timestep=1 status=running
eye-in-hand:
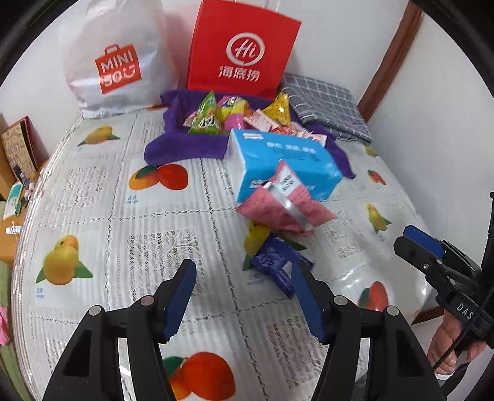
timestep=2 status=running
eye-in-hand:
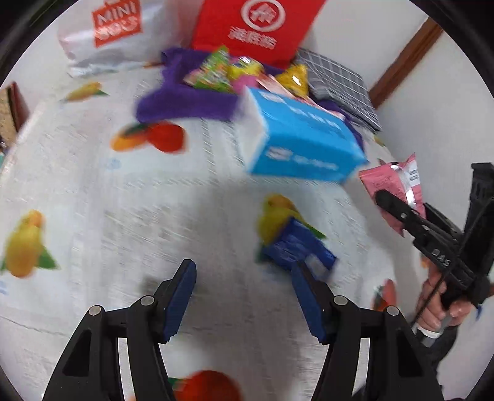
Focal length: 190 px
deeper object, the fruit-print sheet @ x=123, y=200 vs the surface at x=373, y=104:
the surface at x=373, y=104
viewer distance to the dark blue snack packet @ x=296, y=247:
14.6 cm
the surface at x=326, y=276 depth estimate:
14.5 cm
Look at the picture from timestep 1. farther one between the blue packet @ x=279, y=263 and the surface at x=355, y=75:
the surface at x=355, y=75
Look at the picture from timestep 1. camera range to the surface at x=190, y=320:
14.1 cm
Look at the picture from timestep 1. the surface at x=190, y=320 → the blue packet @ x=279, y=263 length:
10.4 cm
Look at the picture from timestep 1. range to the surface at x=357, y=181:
37.0 cm
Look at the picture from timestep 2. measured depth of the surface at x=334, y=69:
44.8 cm
